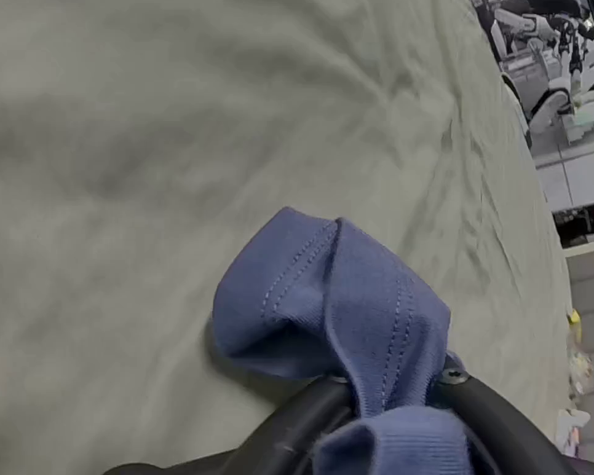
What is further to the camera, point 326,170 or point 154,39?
point 326,170

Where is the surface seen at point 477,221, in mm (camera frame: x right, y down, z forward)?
(174, -14, 308)

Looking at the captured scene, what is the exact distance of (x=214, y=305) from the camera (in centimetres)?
9.9

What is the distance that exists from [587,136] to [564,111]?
1.160m

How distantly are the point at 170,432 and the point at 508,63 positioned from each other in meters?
4.359

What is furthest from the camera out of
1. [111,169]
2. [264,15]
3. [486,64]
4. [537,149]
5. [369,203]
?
[537,149]

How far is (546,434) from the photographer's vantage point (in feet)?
1.408

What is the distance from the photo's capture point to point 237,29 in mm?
123

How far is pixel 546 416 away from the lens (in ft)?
1.477

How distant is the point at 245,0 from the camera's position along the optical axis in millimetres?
127

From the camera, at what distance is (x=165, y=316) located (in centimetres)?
9.1

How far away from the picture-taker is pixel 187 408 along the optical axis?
0.293ft

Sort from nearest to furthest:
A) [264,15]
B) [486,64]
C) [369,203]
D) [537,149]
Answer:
[264,15], [369,203], [486,64], [537,149]

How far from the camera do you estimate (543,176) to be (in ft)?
9.498

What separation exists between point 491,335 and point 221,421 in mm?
279

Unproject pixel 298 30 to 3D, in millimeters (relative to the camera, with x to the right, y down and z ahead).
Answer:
(-4, -98, 151)

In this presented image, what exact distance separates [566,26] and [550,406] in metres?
3.687

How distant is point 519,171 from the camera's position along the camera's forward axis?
0.621 meters

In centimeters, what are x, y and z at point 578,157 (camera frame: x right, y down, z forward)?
(286.6, -80.7, 271.3)

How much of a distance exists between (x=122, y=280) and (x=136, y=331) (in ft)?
0.043

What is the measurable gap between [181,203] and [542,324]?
0.649 meters

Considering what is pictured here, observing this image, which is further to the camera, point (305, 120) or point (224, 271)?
point (305, 120)

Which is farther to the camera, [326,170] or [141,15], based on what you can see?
[326,170]
